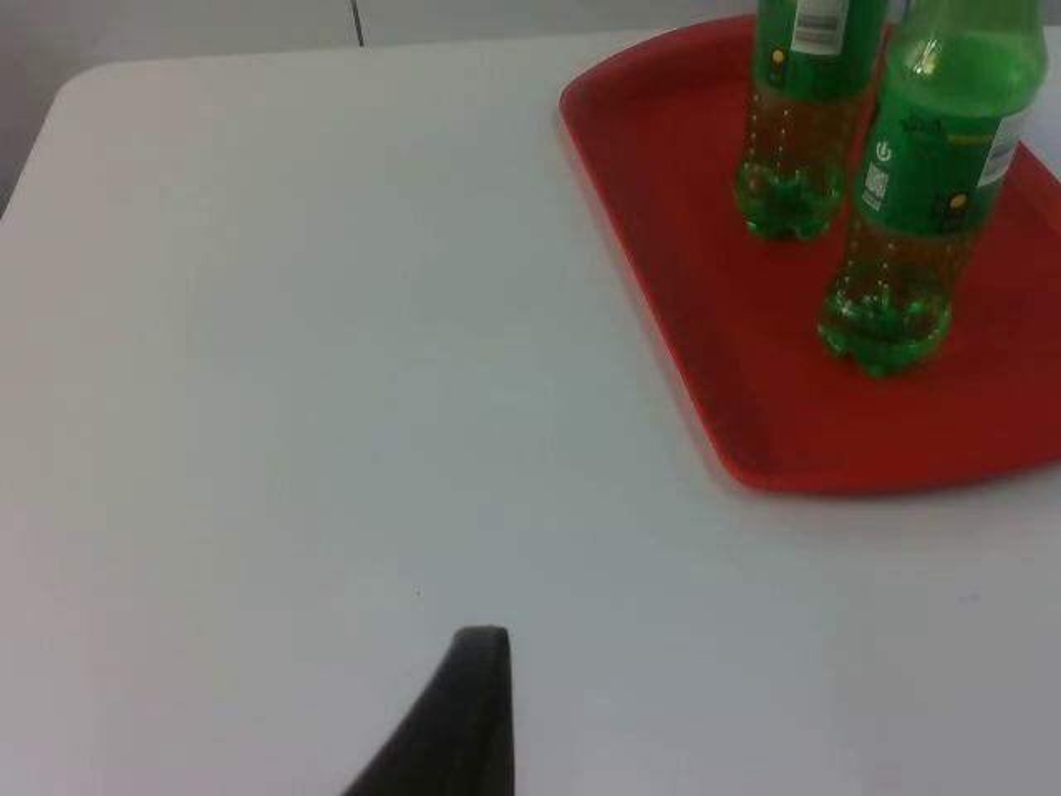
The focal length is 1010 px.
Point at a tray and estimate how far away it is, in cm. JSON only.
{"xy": [793, 418], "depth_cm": 50.2}
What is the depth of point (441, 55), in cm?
73.1
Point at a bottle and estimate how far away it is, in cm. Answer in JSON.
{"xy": [967, 62], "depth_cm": 39.0}
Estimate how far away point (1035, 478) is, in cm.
47.6
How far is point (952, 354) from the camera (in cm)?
52.6
